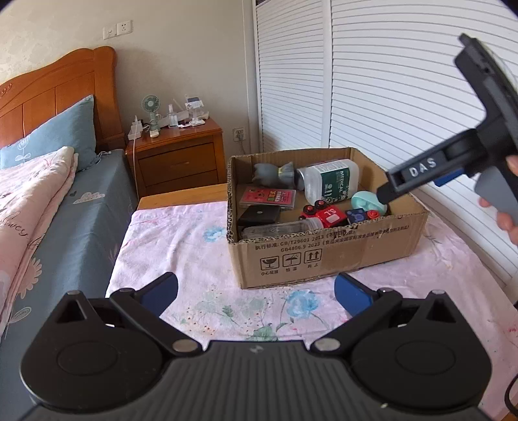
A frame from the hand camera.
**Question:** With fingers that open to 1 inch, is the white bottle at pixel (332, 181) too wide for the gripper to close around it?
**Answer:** Yep

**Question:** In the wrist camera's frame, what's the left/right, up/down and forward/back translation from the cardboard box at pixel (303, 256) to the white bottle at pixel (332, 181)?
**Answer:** 2.6 inches to the right, then 3.8 inches up, then 4.0 inches forward

